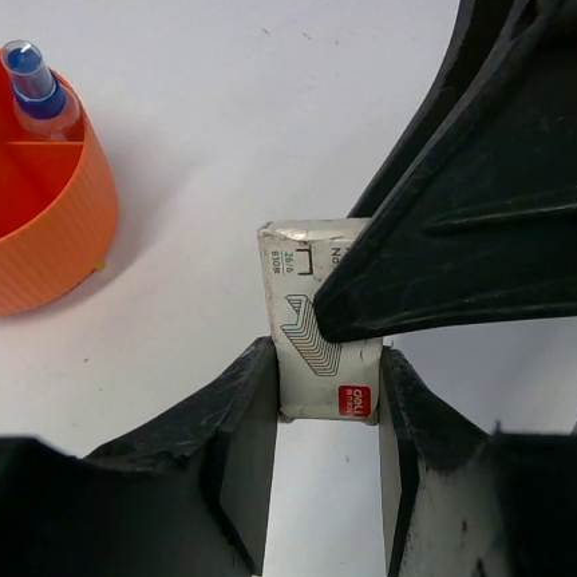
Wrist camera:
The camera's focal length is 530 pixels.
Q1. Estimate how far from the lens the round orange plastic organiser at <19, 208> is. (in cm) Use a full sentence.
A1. Measured from the camera, the round orange plastic organiser at <19, 208> is 31.0 cm away.

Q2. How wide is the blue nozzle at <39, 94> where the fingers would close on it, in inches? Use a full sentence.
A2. Edge to edge, the blue nozzle at <39, 94> spans 0.8 in.

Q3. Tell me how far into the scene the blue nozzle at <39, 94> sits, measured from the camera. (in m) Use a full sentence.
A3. From where the picture was taken, the blue nozzle at <39, 94> is about 0.261 m away.

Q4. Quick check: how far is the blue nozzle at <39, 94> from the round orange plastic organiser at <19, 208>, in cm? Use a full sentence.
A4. The 3D distance between the blue nozzle at <39, 94> and the round orange plastic organiser at <19, 208> comes to 8.0 cm.

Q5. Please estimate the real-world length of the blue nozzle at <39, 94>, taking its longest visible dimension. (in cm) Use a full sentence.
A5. In the real world, the longest dimension of the blue nozzle at <39, 94> is about 4.1 cm.

